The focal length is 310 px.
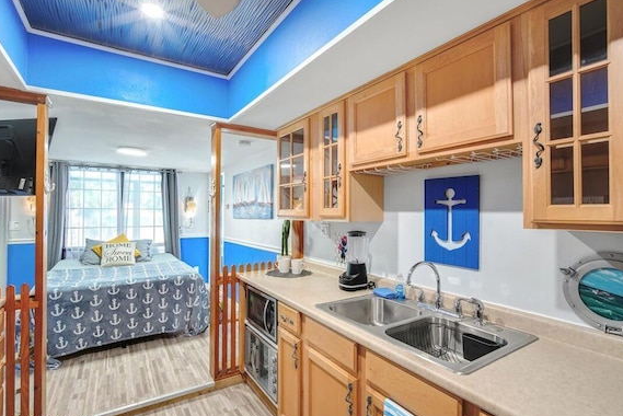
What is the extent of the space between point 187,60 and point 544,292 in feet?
8.57

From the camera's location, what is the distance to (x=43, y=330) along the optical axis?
200cm

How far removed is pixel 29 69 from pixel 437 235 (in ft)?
8.68

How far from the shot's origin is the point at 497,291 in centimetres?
152

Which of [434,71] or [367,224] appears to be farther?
[367,224]

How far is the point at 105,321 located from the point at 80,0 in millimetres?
2840

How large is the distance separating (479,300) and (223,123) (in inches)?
87.5

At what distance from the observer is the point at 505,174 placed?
1517 mm

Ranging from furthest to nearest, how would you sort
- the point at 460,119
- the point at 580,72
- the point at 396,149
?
the point at 396,149 → the point at 460,119 → the point at 580,72

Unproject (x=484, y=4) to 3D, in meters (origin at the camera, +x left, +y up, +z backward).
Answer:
(-0.63, 0.74, -1.17)

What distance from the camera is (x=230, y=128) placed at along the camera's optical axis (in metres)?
2.66

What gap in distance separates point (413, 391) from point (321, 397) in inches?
26.7

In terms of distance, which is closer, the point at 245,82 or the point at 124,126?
the point at 245,82

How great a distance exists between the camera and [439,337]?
1593 mm

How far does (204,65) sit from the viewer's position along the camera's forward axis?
242cm

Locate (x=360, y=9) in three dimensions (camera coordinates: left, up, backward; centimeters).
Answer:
(-20, 82, -129)

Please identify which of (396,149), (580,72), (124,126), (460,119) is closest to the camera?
(580,72)

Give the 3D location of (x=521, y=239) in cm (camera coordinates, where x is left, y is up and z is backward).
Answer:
(-95, -14, -145)

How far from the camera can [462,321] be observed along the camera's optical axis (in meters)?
1.53

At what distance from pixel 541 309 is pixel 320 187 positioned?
4.64 ft

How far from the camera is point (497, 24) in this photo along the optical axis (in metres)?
1.25

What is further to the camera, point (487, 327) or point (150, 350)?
point (150, 350)

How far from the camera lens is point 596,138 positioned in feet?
3.27
